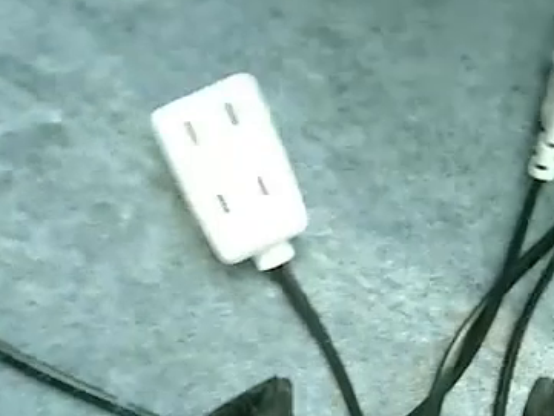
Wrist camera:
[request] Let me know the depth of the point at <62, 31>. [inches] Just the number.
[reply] 8.3
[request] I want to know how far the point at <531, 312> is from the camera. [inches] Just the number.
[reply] 8.9
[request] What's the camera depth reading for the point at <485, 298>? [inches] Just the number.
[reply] 8.9
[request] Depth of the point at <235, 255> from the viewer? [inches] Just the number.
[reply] 8.1
